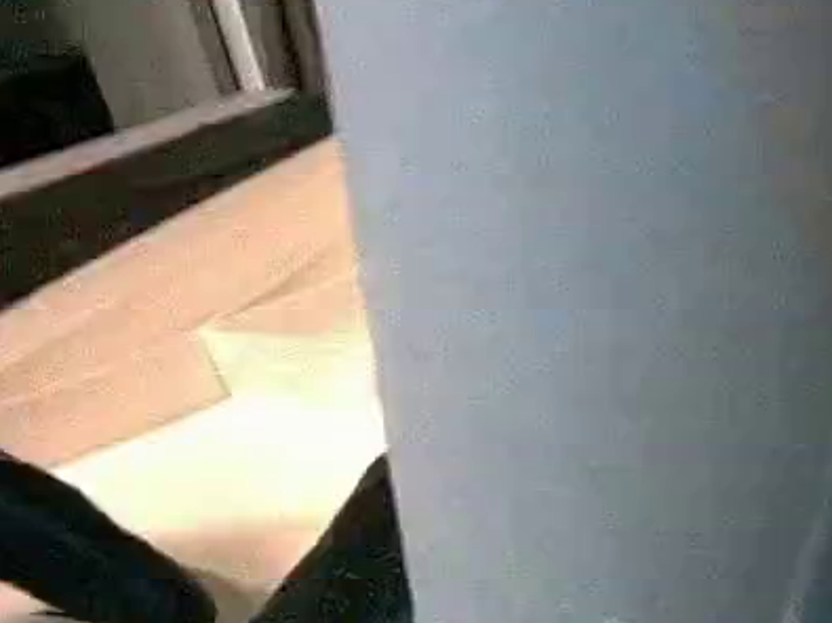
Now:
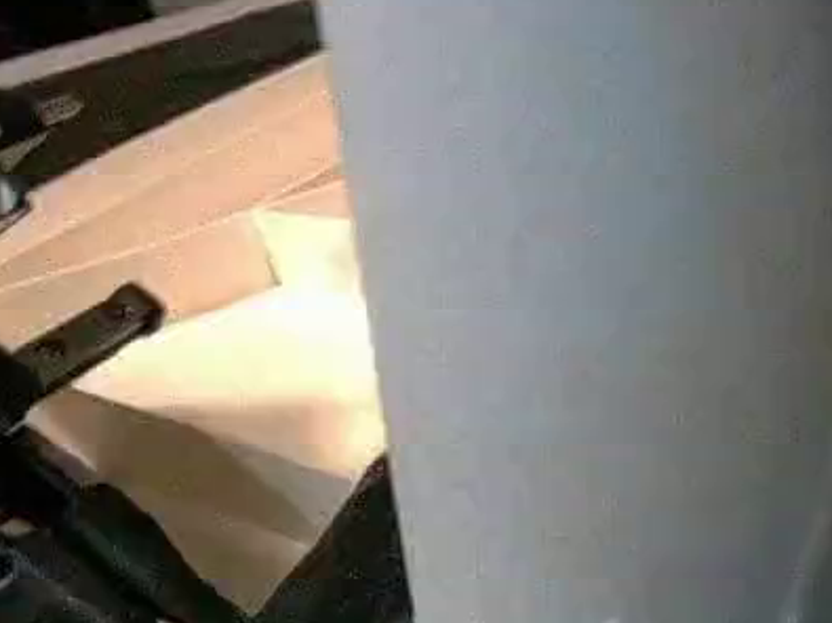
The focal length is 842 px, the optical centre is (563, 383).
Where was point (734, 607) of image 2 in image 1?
moved
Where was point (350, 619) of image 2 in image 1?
on the gripper
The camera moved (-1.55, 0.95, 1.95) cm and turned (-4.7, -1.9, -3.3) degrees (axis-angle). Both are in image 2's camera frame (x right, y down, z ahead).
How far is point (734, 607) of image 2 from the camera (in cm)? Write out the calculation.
In image 1: it moved, so can't triangulate
Depth ~ 5.4 cm
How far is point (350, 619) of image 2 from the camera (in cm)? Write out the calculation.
In image 1: it moves with the camera, so can't triangulate
Depth ~ 7.6 cm
